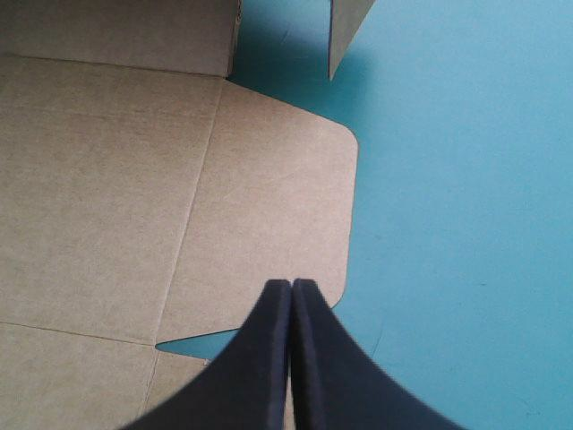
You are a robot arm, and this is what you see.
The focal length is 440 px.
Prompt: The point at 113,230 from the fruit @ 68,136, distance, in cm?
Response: Fruit not visible

Prompt: What's the straight distance from the point at 355,152 over to the point at 87,270, in cm?
Response: 17.5

